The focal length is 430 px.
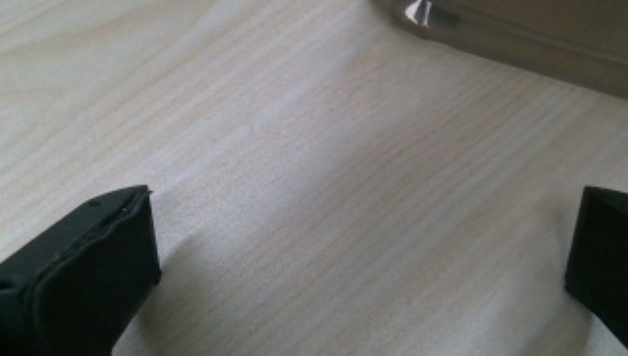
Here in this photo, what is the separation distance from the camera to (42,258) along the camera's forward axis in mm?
62

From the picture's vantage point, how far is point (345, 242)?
0.104 meters

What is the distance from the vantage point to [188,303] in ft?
0.326

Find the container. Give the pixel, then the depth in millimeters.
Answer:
(573,12), 135 millimeters

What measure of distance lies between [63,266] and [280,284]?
0.163 feet

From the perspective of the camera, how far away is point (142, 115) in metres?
0.122

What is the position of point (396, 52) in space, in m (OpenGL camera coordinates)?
(0.025, 0.038, -0.130)

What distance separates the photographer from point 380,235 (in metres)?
0.105

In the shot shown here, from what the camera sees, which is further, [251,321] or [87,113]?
[87,113]

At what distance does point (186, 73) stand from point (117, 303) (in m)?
0.076

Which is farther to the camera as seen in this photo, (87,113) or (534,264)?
(87,113)

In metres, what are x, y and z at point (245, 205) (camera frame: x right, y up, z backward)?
(-0.017, -0.007, -0.109)

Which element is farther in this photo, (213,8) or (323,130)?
(213,8)

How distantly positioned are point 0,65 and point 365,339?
0.132 meters

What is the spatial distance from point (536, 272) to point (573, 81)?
0.199ft

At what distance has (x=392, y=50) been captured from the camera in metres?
0.130

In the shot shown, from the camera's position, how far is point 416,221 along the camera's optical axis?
106mm

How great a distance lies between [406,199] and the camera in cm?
10.9
